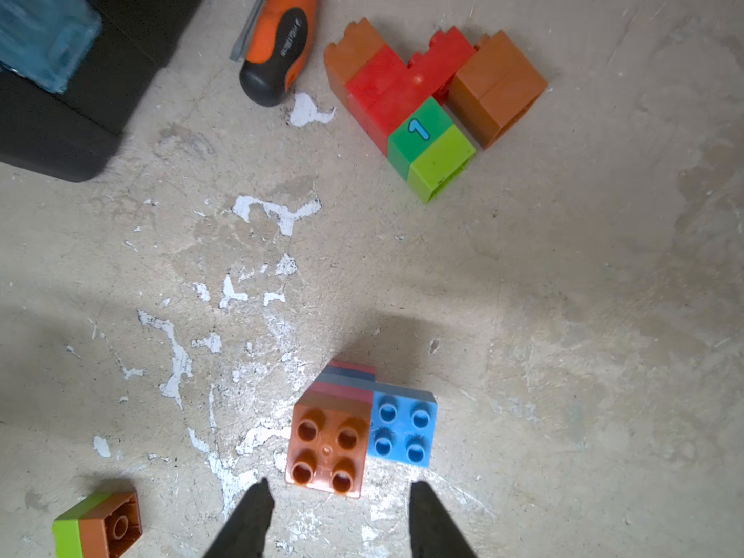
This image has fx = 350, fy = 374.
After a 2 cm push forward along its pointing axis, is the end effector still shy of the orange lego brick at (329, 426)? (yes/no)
Yes.

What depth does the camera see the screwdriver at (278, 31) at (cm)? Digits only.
20.1

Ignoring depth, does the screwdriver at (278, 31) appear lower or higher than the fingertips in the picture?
Higher.

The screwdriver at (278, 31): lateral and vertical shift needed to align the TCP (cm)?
left by 3.6 / up by 13.2

